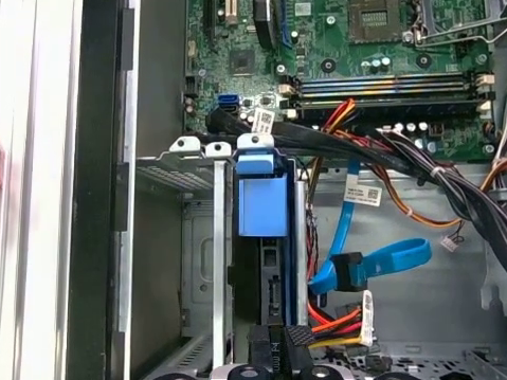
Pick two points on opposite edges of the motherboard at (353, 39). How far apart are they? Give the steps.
Actual size ~ 24.4 cm
Endpoints: (187, 35), (490, 44)
Size in the image = sqrt((490 - 187)**2 + (44 - 35)**2) = 303 px
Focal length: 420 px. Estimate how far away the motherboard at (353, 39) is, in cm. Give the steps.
Depth = focal length * actual size / size in the image = 420 * 24.4 / 303 = 33.8 cm
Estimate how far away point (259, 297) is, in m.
0.191
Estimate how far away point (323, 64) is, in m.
0.341
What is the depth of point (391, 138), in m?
0.294
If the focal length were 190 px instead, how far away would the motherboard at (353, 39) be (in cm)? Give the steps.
Depth = focal length * actual size / size in the image = 190 * 24.4 / 303 = 15.3 cm
